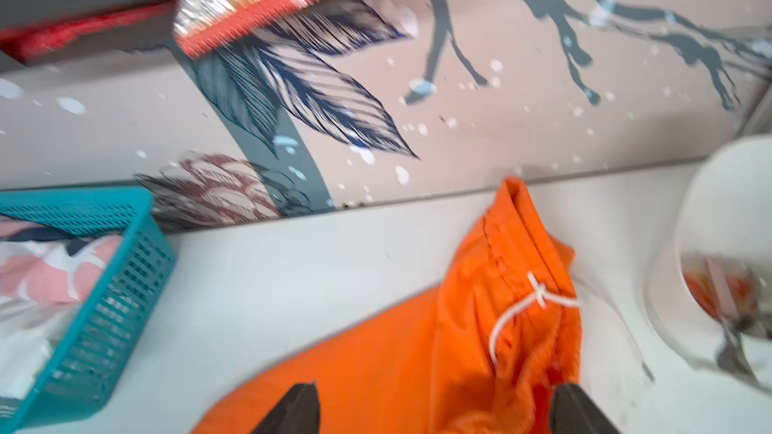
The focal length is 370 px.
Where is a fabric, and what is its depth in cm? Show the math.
Location: (19, 258)
Edges: (3, 294), (17, 220)
Size in the image = sqrt((17 - 3)^2 + (294 - 220)^2) = 75 px
Actual size: about 9.6 cm
Distance from the camera = focal length * actual size / size in the image = 370 * 9.6 / 75 = 47.4 cm
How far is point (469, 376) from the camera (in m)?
0.347
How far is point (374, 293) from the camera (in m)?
0.453
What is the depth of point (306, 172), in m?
0.552
